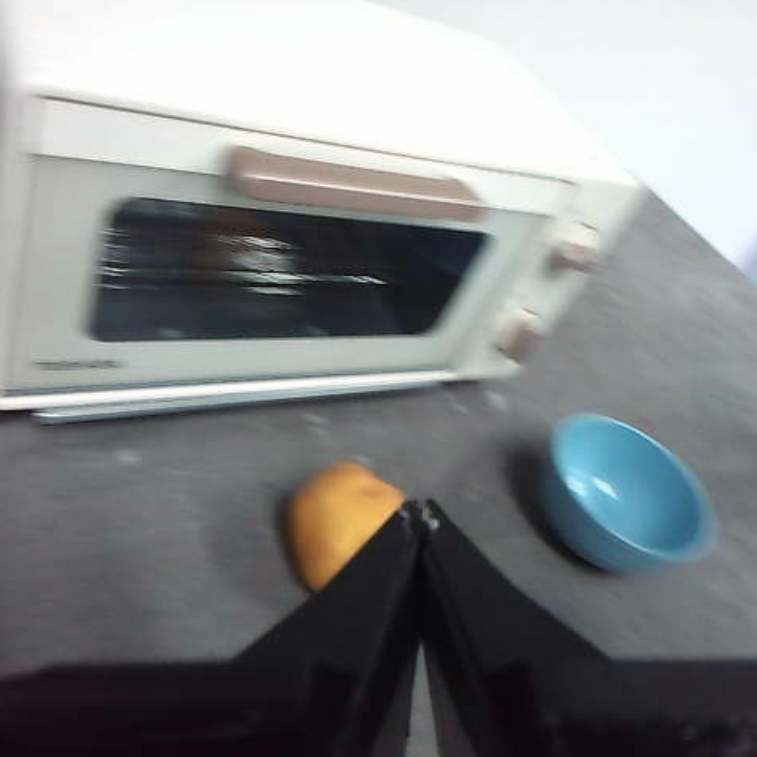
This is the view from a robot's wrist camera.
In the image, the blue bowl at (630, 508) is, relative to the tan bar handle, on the right.
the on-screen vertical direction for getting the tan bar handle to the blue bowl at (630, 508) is down
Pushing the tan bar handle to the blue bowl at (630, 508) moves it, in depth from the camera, farther
